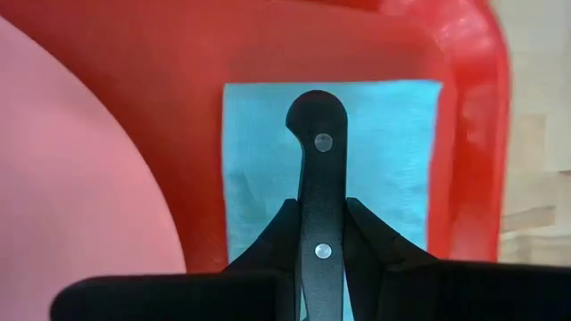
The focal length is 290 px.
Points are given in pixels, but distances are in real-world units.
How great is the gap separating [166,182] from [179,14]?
0.071 m

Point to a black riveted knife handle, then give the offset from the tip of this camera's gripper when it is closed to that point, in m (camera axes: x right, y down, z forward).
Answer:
(318, 170), offset (-0.002, -0.015, -0.017)

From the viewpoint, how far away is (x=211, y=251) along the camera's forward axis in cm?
13.5

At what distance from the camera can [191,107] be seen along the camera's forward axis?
0.413 feet

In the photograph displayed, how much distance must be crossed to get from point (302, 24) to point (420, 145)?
0.295 ft

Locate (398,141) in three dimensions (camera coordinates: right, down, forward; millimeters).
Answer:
(57, -10, 155)

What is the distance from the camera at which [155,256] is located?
4.53 inches

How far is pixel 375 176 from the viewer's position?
152 millimetres

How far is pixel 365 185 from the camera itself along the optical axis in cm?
15.1

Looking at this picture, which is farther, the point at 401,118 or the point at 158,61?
the point at 401,118

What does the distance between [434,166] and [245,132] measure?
0.381 feet

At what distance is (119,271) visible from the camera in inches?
4.53

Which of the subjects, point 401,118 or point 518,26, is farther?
point 518,26

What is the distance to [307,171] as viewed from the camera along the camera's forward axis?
92 millimetres

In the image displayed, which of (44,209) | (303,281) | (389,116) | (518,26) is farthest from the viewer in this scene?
(518,26)

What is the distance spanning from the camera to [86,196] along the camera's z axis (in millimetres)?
112

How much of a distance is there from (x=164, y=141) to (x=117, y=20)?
1.98 inches

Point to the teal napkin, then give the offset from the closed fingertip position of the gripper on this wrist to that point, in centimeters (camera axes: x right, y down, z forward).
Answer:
(384, 160), offset (3.9, -1.8, 4.4)

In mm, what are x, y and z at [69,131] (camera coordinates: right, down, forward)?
(-80, -11, 103)
